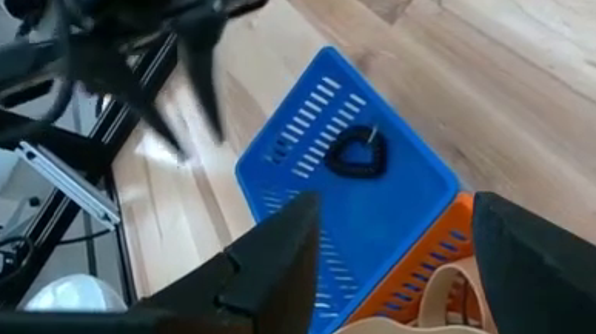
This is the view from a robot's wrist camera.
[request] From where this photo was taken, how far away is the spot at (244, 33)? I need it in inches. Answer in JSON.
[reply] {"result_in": 21.3}
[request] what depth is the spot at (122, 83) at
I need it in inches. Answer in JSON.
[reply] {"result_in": 11.7}
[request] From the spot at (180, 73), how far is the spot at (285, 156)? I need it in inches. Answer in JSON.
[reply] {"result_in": 12.2}
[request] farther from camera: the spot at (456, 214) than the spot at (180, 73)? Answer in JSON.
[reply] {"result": false}
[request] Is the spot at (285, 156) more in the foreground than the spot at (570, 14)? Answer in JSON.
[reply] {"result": false}
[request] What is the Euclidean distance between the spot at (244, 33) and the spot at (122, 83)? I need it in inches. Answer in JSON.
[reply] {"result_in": 10.5}
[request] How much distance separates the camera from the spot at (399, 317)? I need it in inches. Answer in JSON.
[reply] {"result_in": 10.3}
